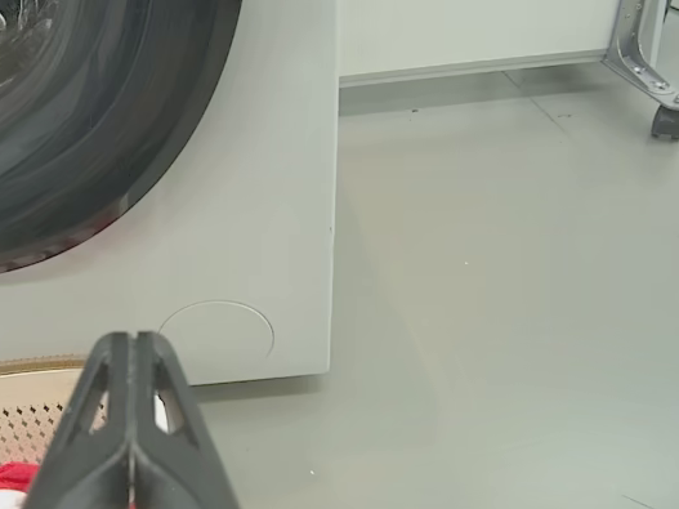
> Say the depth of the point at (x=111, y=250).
roughly 51.4 centimeters
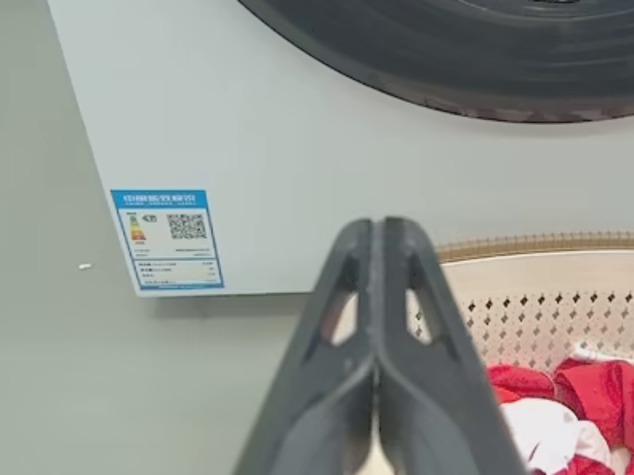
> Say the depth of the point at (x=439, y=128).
roughly 53.1 centimeters
